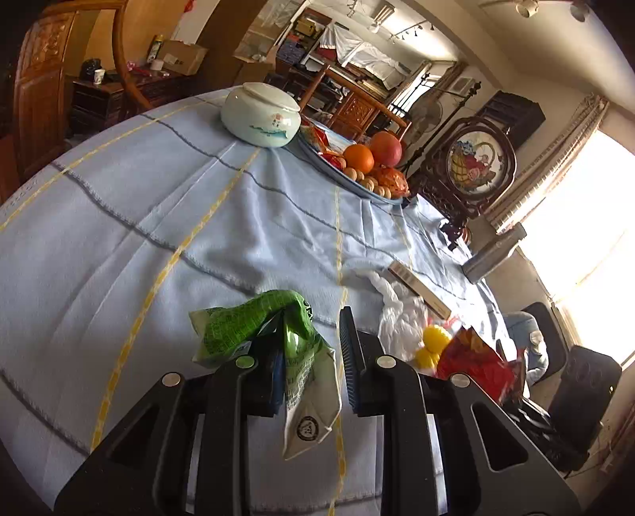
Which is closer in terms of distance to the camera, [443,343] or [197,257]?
[197,257]

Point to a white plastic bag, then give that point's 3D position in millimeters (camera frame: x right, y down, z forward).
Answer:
(397,317), at (86, 70, 252)

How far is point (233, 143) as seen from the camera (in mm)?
328

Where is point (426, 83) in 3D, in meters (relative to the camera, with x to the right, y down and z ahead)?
(1.721, -2.715, 2.916)

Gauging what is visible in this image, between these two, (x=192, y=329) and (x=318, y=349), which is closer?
(x=318, y=349)

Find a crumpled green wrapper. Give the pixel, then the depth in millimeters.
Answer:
(254,329), 96 millimeters

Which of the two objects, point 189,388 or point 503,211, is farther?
point 503,211

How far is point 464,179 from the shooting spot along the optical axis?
0.567 m

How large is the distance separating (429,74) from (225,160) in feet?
14.809

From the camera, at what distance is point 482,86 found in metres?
1.686

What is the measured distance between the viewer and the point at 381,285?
0.856 ft

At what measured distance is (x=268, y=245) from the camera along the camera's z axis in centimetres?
23.6

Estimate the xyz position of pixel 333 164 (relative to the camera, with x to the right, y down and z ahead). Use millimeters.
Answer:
(30, -171, 447)

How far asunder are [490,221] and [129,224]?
164.1 centimetres

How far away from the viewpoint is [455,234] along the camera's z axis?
0.637 meters

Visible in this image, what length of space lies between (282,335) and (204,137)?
0.317 metres

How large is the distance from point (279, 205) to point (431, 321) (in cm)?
23.5

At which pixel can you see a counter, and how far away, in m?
(158, 198), 0.190 m

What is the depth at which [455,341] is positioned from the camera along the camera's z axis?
172 millimetres

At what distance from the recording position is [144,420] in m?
0.048
